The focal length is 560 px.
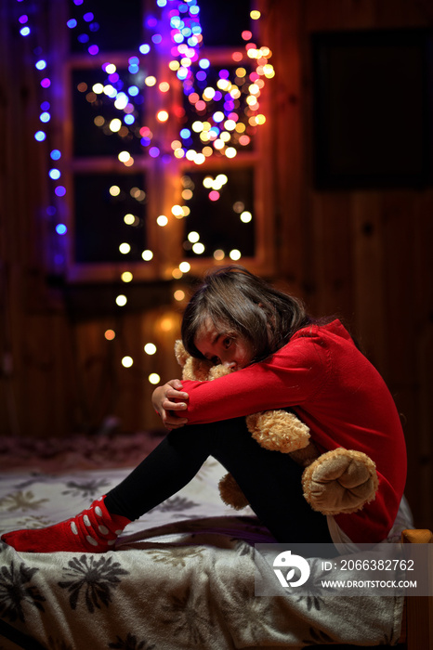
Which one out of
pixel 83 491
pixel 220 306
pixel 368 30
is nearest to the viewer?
pixel 220 306

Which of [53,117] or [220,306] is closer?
[220,306]

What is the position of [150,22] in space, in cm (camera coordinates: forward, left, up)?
(230, 27, 124)

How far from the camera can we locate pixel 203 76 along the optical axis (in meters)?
2.30

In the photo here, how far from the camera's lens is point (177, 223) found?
2336 mm

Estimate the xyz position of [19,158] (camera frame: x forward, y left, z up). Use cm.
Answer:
(230, 81, 68)

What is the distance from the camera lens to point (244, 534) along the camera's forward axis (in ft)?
3.56

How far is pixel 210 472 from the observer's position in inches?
60.4

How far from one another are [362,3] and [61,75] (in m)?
1.28

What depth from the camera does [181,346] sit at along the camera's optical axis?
1.20 meters

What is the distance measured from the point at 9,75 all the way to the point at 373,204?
159cm

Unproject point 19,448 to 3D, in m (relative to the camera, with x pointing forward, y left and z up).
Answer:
(1.96, 0.69, -0.43)

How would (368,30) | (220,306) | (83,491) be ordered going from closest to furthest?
(220,306) → (83,491) → (368,30)

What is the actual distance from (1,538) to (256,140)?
1.82 meters

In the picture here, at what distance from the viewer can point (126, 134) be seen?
2.32 meters

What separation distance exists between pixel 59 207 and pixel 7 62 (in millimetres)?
631

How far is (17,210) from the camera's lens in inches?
91.0

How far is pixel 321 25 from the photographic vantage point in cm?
232

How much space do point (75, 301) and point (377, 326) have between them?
4.12ft

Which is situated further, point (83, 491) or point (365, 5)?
point (365, 5)

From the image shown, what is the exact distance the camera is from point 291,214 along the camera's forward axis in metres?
2.34

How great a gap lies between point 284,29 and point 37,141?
1.12 meters

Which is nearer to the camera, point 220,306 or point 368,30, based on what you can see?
point 220,306
